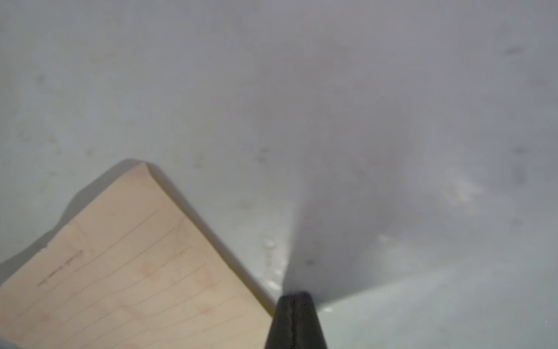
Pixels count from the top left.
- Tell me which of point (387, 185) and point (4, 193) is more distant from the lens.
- point (4, 193)
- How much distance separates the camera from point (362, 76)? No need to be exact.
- approx. 60 millimeters
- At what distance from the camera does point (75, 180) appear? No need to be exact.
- approx. 99 millimeters
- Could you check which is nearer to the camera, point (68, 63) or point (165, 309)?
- point (68, 63)
